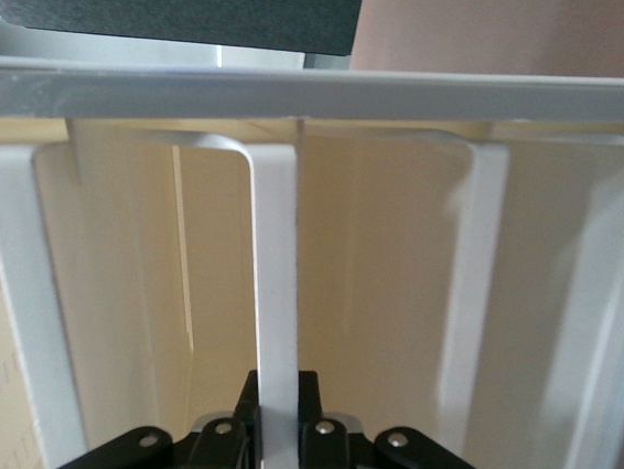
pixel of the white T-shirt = No white T-shirt visible.
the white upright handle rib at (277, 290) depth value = 12 cm.
